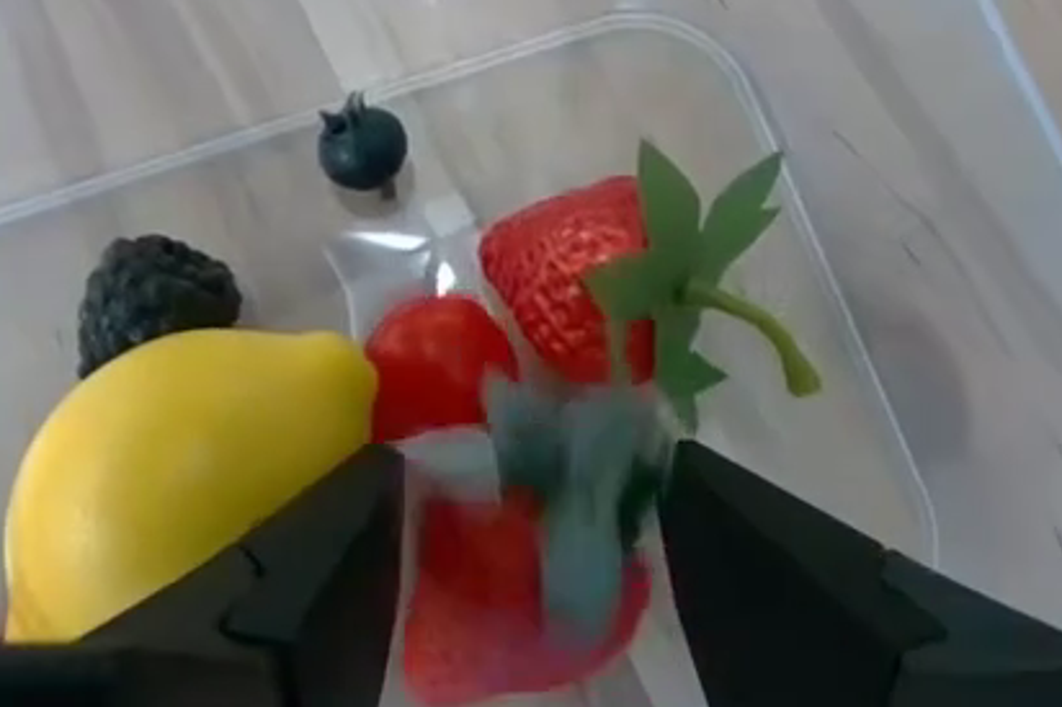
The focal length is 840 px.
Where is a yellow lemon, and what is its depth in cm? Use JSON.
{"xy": [171, 486], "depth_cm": 9.6}
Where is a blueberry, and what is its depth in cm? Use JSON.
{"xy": [359, 145], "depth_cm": 13.1}
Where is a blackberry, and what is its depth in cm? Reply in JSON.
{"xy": [153, 290], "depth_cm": 11.9}
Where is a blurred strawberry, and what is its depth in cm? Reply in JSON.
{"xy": [529, 602], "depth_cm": 10.3}
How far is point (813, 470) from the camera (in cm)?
13.2
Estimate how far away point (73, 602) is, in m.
0.095
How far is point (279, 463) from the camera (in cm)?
10.1
